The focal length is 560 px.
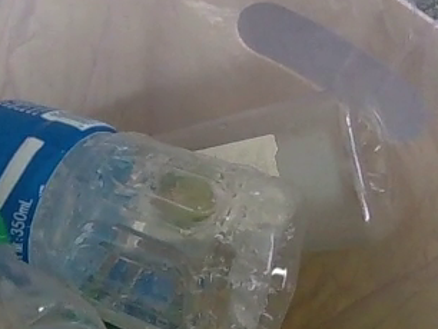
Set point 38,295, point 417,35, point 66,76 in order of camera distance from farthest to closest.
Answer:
point 66,76 > point 417,35 > point 38,295

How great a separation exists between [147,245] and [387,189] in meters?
0.118

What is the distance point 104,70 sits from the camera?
24.6 cm

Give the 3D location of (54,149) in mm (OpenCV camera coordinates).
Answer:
(-51, -5, 174)

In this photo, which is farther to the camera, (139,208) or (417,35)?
(417,35)

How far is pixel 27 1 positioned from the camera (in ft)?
0.678

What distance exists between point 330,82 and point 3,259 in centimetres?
14.7

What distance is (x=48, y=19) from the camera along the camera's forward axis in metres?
0.218

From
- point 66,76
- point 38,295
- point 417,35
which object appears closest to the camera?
point 38,295

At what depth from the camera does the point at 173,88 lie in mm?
252

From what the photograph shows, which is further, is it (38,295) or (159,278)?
(159,278)

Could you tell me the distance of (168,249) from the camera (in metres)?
0.162

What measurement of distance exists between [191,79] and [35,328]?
141mm

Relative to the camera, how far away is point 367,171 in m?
0.235

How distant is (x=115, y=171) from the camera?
17.0 centimetres

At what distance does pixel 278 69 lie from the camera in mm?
237

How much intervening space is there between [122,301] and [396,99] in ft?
0.428

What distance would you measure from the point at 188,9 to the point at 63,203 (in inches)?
3.94

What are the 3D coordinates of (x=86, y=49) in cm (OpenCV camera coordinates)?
(-5.7, -5.0, 23.6)

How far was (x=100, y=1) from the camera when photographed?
219 millimetres

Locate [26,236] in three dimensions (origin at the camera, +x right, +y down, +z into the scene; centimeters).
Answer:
(-5.7, 2.1, 16.6)

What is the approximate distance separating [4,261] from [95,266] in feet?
0.095
